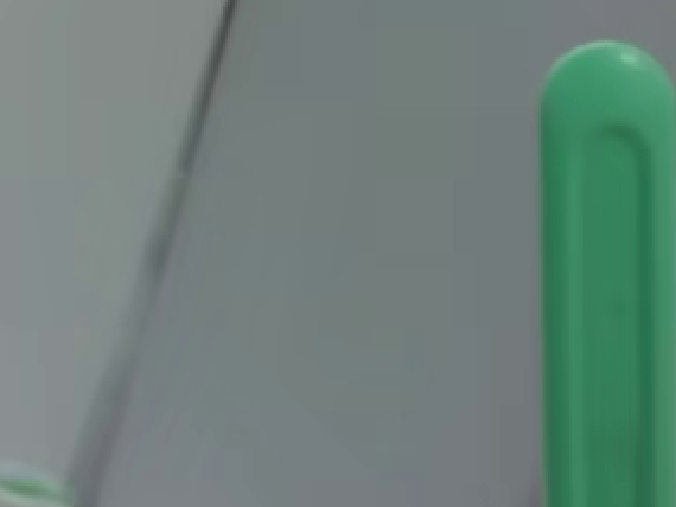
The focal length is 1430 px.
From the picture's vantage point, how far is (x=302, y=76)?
838 mm

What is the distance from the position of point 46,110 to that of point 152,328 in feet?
0.530

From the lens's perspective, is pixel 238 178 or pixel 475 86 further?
pixel 238 178

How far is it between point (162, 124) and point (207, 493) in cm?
23.7

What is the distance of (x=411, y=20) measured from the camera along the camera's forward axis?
2.484 feet

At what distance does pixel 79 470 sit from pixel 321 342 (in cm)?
26.0

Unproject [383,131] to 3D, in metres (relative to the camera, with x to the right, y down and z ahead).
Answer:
(0.024, -0.064, 0.758)

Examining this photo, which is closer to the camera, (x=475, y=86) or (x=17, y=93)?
(x=475, y=86)

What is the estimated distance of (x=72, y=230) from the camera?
902mm

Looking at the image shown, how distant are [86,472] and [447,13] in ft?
1.343

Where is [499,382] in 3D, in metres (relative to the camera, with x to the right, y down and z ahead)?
(0.071, 0.057, 0.647)

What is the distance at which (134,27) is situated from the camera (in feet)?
2.906

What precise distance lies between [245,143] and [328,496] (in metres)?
0.243

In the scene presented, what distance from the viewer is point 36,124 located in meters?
0.872

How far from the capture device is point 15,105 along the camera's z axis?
86.2 centimetres

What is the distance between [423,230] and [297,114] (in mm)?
154

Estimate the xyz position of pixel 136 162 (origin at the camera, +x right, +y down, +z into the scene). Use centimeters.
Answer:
(-12.9, -5.8, 91.0)

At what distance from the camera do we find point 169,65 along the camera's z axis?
904 mm

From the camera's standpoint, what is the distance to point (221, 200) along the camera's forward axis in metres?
0.891

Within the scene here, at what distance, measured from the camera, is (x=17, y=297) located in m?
0.896
